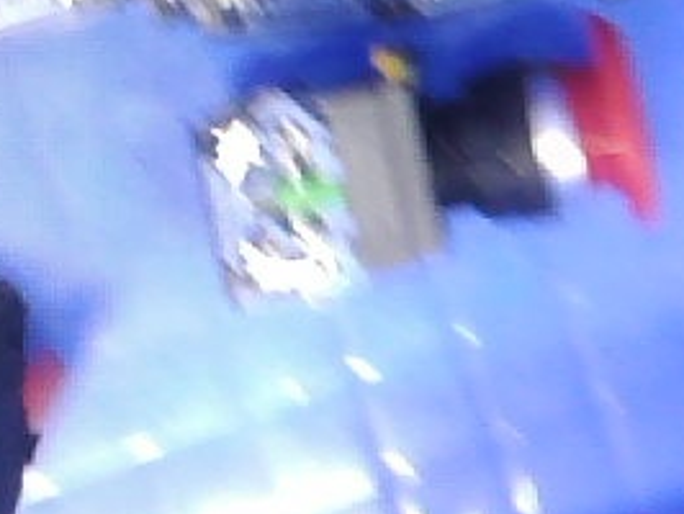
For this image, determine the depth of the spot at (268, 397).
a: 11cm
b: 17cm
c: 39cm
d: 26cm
d: 26cm
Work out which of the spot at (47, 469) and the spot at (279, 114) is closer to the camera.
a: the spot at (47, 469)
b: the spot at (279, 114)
b: the spot at (279, 114)
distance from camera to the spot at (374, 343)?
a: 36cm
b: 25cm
b: 25cm
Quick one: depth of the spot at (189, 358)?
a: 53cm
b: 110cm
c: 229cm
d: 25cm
d: 25cm
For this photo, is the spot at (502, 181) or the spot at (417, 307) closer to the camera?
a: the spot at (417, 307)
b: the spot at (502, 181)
b: the spot at (502, 181)
